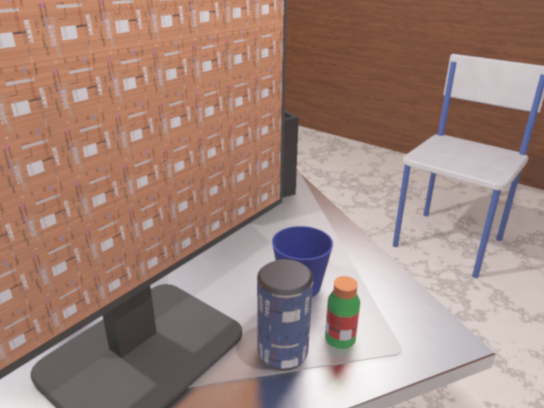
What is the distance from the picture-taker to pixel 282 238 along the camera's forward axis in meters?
0.714

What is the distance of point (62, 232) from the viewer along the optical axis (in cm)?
44.8

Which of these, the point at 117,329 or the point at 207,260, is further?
the point at 207,260

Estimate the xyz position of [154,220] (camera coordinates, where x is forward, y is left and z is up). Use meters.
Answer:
(0.539, 0.136, -0.019)

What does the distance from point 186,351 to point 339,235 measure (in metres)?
0.372

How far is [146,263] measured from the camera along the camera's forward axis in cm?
55.0

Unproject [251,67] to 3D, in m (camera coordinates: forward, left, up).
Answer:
(0.592, 0.027, 0.175)

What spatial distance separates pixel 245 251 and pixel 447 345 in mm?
350

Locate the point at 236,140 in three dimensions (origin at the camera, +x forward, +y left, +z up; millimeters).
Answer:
(614, 46, 84)

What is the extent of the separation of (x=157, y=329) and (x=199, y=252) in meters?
0.116

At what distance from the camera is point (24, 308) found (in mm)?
442

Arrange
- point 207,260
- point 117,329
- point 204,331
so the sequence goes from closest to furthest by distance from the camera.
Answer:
point 117,329
point 204,331
point 207,260

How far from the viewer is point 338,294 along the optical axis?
57.9 cm

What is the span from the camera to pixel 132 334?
58.2 cm

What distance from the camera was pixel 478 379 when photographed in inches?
61.14

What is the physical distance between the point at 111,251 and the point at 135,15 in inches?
9.50

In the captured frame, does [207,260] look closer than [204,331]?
No

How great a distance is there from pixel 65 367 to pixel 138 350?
0.085 metres

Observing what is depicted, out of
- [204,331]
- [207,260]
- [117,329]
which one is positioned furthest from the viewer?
[207,260]

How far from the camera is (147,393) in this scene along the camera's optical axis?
1.759ft

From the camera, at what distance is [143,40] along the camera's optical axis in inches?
17.82

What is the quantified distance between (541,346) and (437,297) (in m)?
0.397
